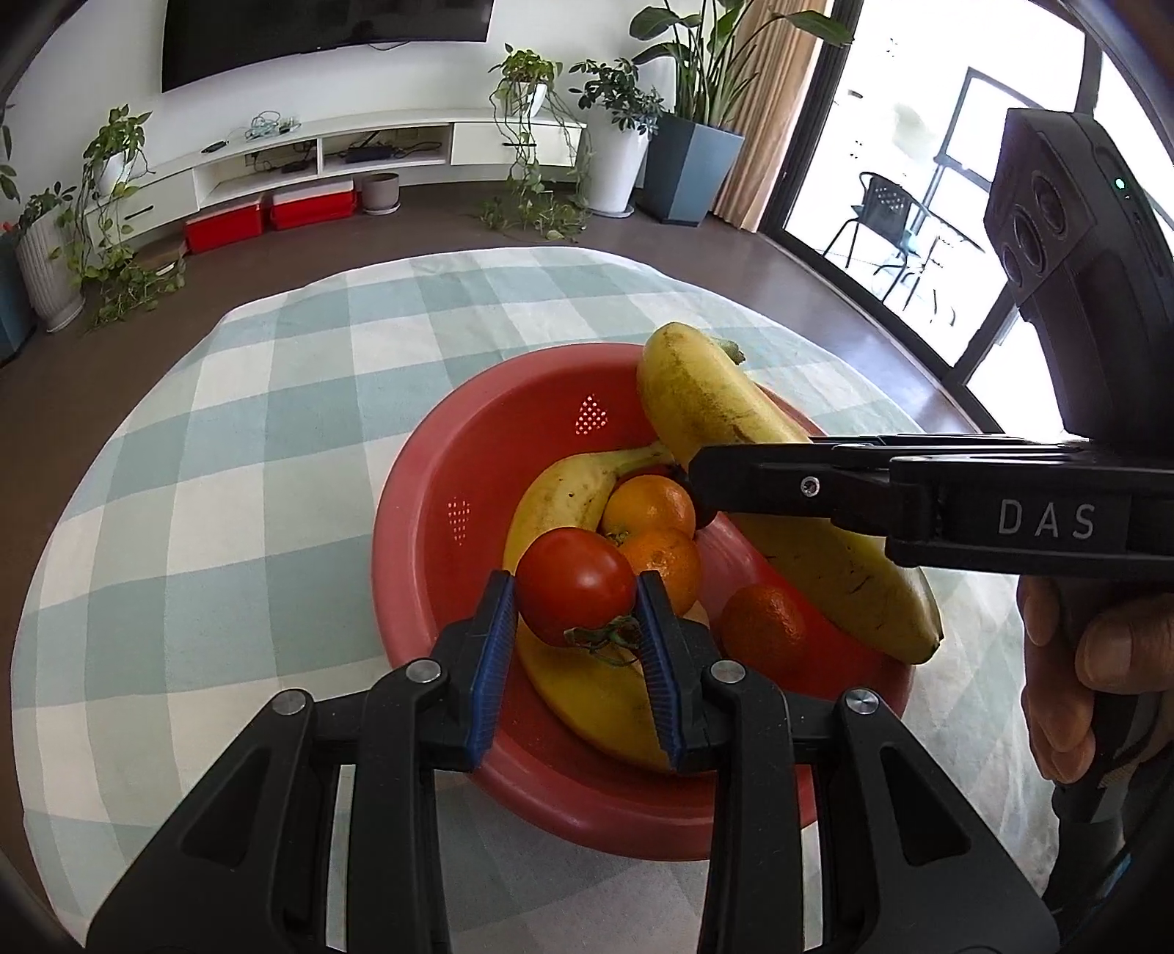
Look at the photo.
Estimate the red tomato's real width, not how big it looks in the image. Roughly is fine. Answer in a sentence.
The real width of the red tomato is roughly 3 cm.
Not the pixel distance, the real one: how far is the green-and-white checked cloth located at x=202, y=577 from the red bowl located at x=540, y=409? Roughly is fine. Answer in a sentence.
Measured point to point, the green-and-white checked cloth located at x=202, y=577 and the red bowl located at x=540, y=409 are 17 cm apart.
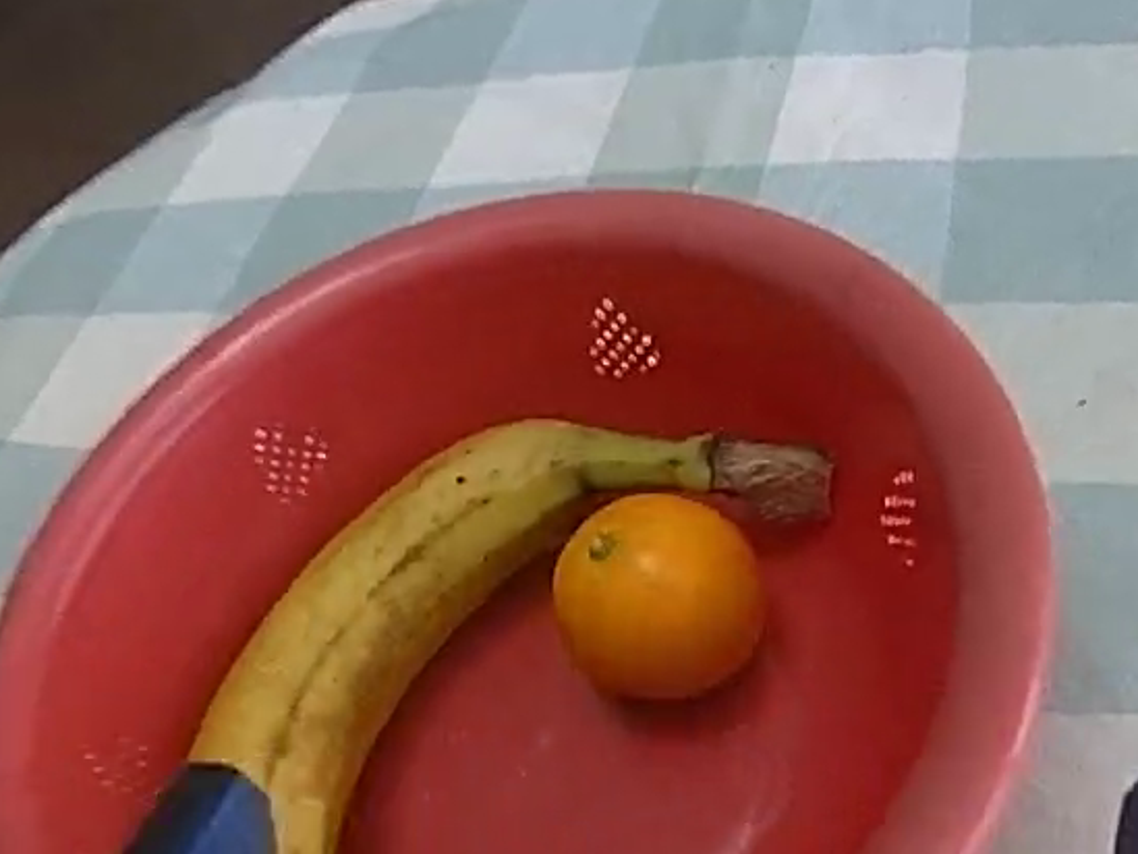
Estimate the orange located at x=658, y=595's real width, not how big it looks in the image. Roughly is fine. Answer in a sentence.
The real width of the orange located at x=658, y=595 is roughly 4 cm.
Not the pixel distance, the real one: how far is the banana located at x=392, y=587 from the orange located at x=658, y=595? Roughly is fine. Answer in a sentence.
Measured point to point, the banana located at x=392, y=587 and the orange located at x=658, y=595 are 6 cm apart.
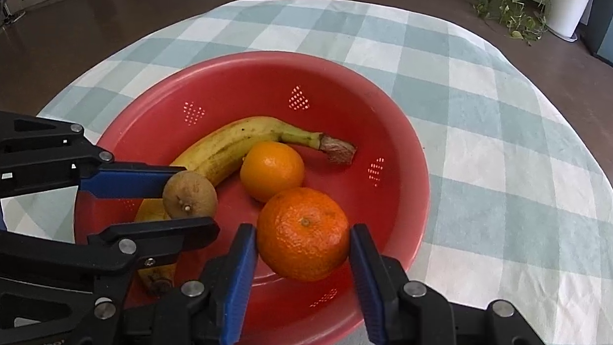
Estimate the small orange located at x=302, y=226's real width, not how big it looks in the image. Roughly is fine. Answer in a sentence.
The real width of the small orange located at x=302, y=226 is roughly 4 cm.
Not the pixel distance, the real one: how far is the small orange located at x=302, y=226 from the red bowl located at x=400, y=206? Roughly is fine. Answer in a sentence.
Measured point to point, the small orange located at x=302, y=226 and the red bowl located at x=400, y=206 are 5 cm apart.
